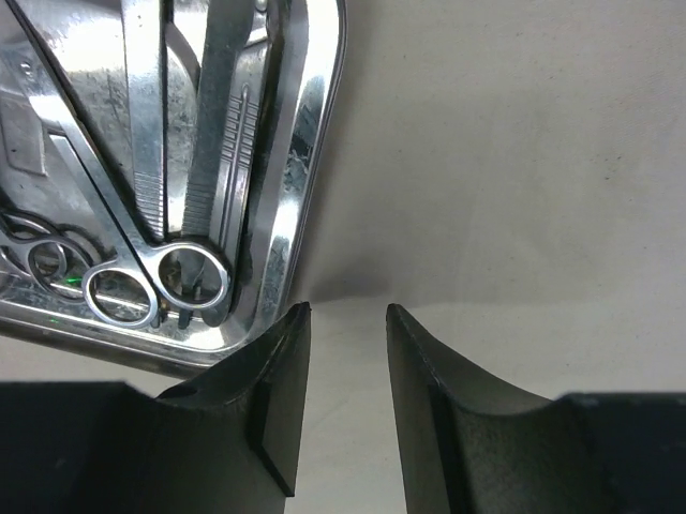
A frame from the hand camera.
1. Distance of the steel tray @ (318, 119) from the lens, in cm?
The distance from the camera to the steel tray @ (318, 119) comes out to 12.5 cm.
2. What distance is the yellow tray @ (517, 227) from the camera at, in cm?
This photo doesn't show any yellow tray.
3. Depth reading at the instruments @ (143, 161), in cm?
The instruments @ (143, 161) are at a depth of 13.6 cm.
